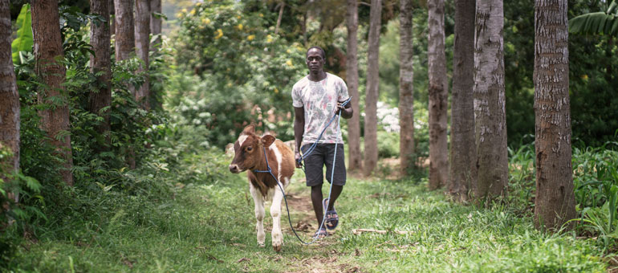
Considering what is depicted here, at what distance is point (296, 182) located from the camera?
13992mm

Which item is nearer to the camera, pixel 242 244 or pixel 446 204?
pixel 242 244

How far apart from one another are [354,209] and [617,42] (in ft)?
34.5

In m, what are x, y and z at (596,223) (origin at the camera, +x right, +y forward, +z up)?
(3.07, 5.54, -0.93)

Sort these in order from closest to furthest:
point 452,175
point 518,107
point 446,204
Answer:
point 446,204 < point 452,175 < point 518,107

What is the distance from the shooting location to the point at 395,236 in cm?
657

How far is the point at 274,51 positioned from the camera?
2084 centimetres

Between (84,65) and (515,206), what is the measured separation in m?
6.60

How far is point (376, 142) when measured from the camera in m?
15.9

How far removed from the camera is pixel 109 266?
4.45m

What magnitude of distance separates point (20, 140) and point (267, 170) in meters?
3.09

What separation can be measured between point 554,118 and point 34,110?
18.0 ft

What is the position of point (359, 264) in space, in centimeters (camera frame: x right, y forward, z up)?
(56, 571, -141)

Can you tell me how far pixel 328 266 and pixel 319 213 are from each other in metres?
1.75

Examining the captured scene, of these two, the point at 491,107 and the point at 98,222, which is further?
the point at 491,107

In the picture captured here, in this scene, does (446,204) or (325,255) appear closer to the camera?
(325,255)

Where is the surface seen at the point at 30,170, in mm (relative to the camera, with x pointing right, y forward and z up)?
(-2793, 5211, -342)

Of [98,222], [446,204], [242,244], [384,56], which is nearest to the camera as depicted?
[98,222]

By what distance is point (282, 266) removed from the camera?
18.9 ft

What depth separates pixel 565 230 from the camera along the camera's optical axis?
563cm

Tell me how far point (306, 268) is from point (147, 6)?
7317 mm

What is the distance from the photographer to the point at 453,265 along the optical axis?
16.2 ft

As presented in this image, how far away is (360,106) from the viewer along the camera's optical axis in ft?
83.4
